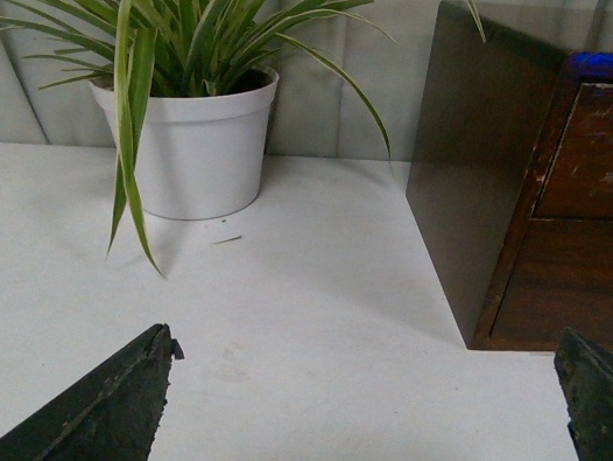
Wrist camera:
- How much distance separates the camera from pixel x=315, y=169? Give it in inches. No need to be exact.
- roughly 24 inches
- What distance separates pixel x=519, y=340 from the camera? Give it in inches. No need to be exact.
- roughly 13 inches
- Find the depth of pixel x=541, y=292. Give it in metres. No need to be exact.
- roughly 0.30 metres
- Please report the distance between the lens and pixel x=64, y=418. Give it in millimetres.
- roughly 69 millimetres
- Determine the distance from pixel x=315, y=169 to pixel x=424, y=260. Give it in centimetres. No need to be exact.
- roughly 22 centimetres
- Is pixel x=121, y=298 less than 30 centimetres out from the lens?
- no
